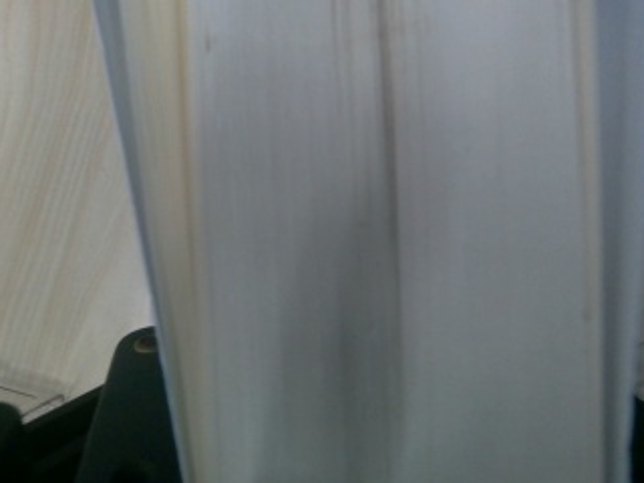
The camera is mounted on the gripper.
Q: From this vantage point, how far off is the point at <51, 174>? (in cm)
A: 27.3 centimeters
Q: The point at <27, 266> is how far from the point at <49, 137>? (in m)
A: 0.086 meters
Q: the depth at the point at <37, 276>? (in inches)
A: 10.6 inches
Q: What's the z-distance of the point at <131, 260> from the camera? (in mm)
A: 272 millimeters
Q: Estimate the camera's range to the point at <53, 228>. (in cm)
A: 27.1 centimeters
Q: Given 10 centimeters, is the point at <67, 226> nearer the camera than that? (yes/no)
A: No
